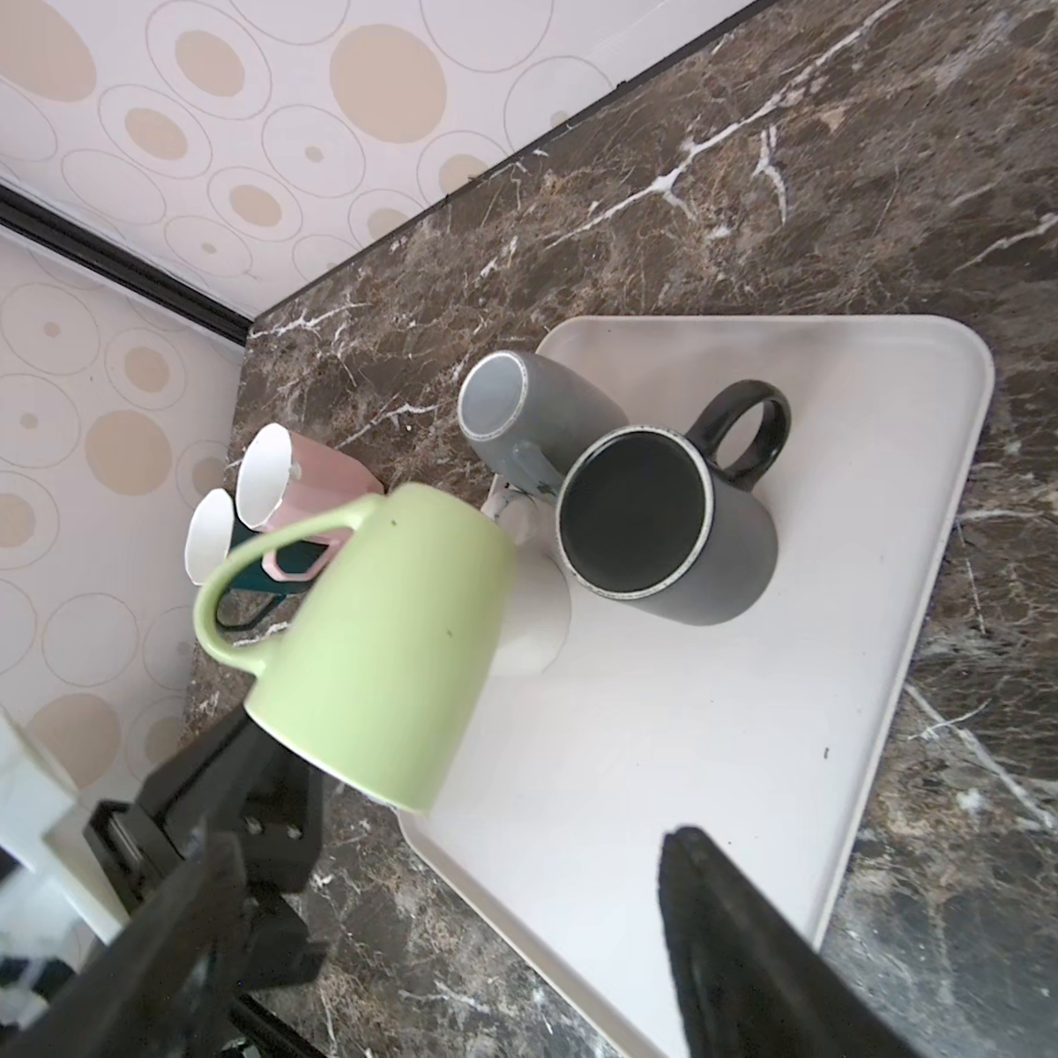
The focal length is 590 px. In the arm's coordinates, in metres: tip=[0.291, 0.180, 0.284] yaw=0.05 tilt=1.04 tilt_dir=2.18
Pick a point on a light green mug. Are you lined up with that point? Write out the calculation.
Light green mug: pixel (371, 677)
Going straight down, the gripper lands at: (830, 789)
Error right in the picture ≈ -0.090 m
Error up in the picture ≈ 0.039 m
Picture right, in the arm's axes = (cos(yaw), sin(yaw)) = (cos(0.05), sin(0.05)) = (0.999, 0.050)
Picture up, in the arm's axes = (-sin(yaw), cos(yaw)) = (-0.050, 0.999)
Move = error right * picture right + error up * picture up = -0.090 * (0.999, 0.050) + 0.039 * (-0.050, 0.999) = (-0.092, 0.034) m
Goal = tip + move = (0.291, 0.180) + (-0.092, 0.034) = (0.199, 0.214) m
Length of the move = sqrt((-0.092)^2 + 0.034^2) = 0.098 m
Lined up (within 0.02 m)? 0.098 >= 0.02, so no
